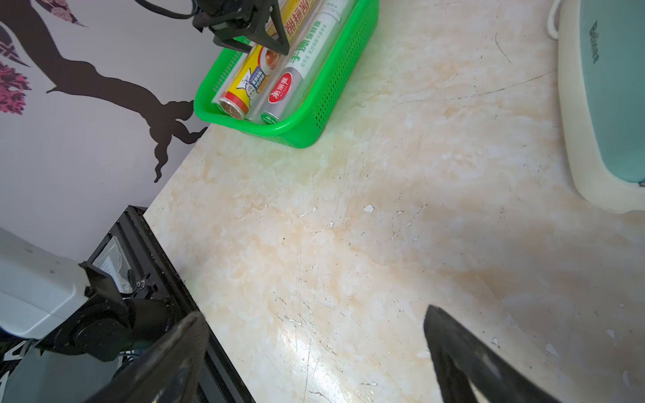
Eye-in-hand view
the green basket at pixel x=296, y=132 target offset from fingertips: Left 3 centimeters / up 2 centimeters / forward 26 centimeters
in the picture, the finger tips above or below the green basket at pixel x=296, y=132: Below
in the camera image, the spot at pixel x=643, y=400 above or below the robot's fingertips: Below
